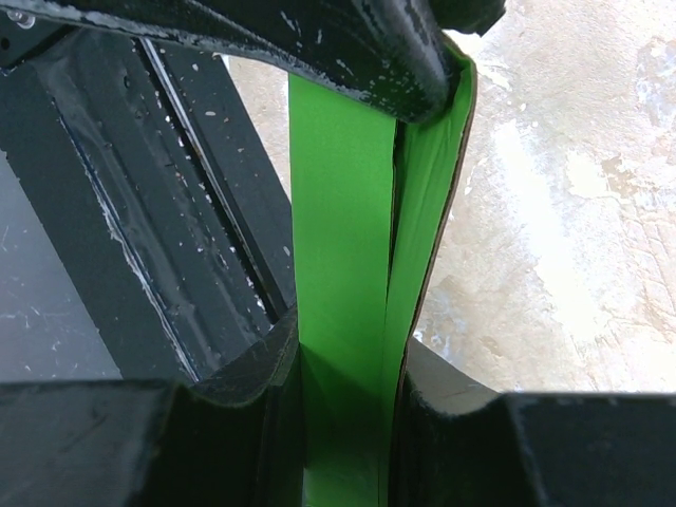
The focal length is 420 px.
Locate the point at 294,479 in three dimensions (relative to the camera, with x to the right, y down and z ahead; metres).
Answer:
(-0.012, 0.049, 0.093)

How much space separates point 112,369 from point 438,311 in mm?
209

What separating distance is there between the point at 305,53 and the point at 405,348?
5.8 centimetres

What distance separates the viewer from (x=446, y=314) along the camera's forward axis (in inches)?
8.82

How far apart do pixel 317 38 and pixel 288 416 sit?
0.068 m

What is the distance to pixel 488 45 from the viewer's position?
0.194 meters

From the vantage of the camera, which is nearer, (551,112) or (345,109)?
(345,109)

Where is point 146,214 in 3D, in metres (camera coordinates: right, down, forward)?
(-0.117, -0.026, 0.243)

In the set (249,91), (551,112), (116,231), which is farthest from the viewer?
(116,231)

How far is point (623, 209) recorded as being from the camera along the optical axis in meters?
0.196

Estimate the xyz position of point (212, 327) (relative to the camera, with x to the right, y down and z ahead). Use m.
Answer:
(-0.080, 0.041, 0.249)

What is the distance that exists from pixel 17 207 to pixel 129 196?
79 mm

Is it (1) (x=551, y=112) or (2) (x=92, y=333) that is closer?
(1) (x=551, y=112)

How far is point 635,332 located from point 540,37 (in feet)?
0.494

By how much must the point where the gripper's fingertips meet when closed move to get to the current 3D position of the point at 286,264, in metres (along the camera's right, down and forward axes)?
(-0.034, -0.015, 0.100)

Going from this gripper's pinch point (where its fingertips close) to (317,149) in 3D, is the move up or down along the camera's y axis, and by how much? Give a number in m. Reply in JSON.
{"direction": "up", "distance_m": 0.040}

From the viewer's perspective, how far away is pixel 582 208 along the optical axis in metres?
0.200

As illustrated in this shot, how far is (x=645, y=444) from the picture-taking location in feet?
0.100

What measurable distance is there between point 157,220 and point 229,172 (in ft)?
0.166

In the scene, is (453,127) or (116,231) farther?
(116,231)

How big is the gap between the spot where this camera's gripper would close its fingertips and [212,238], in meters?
0.121

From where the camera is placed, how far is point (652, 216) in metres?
0.195

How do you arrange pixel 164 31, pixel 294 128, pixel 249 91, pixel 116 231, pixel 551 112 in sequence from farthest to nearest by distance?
pixel 116 231 > pixel 249 91 > pixel 551 112 > pixel 294 128 > pixel 164 31

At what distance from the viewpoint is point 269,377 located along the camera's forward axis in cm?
8.0

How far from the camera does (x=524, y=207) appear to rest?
0.674 feet

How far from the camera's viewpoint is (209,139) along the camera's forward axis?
0.239m

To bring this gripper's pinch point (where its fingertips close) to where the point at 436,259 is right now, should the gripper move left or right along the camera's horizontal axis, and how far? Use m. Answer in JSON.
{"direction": "right", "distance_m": 0.049}
